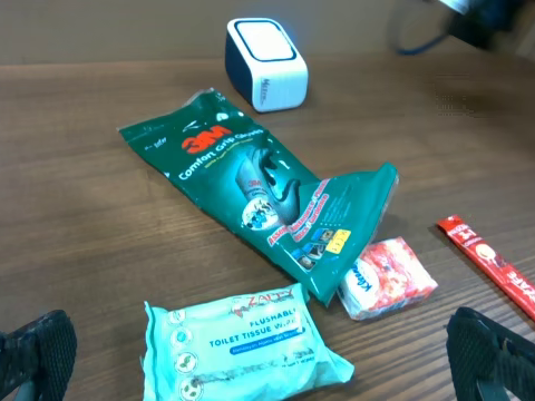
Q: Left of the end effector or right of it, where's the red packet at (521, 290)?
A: Right
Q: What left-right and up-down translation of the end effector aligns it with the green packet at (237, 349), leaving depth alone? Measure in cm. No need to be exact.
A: Left: 1 centimeter, down: 11 centimeters
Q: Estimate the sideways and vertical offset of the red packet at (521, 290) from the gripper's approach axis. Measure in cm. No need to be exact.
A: Right: 23 centimeters, down: 14 centimeters
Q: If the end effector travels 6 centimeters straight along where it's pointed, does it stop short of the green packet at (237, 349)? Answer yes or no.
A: Yes
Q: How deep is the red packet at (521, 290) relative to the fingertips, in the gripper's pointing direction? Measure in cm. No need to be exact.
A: Around 18 centimeters
